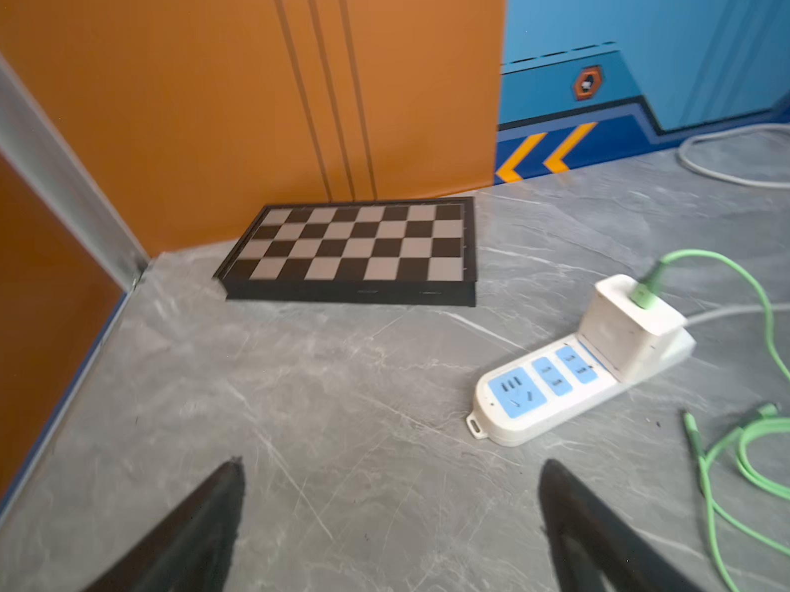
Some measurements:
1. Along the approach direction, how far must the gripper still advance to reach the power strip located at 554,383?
0.15m
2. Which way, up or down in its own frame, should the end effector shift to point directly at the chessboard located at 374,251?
down
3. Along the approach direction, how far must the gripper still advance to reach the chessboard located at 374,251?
0.31m
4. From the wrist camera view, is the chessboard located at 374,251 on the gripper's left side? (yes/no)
yes
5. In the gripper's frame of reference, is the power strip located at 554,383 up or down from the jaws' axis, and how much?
down by 0.10m
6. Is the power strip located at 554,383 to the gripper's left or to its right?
right
